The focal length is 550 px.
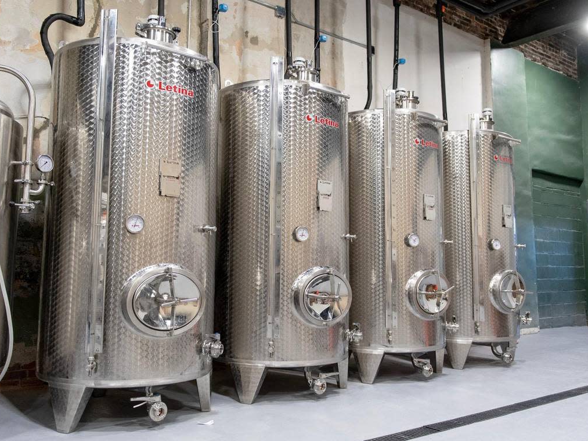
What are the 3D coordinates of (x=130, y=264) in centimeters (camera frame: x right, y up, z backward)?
(-90, -24, -300)

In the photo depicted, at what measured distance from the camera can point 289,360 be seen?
3611 mm

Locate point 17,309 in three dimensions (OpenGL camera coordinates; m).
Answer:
(-1.92, -0.62, -3.79)

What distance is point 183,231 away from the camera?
318 centimetres

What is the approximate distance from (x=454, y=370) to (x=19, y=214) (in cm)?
375

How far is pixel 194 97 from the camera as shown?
3312 millimetres

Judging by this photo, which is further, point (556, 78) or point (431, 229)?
point (556, 78)

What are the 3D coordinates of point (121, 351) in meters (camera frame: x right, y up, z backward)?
(-0.93, -0.71, -2.95)

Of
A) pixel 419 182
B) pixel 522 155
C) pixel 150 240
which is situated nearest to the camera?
pixel 150 240

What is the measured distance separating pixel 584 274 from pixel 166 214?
793 cm

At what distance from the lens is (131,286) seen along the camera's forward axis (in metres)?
2.95

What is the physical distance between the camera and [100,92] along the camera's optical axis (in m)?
3.07

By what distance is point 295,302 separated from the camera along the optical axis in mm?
3646

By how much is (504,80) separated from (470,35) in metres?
0.82

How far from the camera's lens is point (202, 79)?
337cm

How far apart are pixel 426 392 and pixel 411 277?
90cm

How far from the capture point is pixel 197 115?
3.33 meters

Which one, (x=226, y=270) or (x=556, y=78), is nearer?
(x=226, y=270)

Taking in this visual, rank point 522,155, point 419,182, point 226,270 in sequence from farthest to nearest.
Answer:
1. point 522,155
2. point 419,182
3. point 226,270

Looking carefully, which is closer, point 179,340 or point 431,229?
point 179,340

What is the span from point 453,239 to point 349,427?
8.65 feet

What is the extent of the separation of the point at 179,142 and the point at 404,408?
217 cm

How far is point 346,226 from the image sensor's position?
4074 millimetres
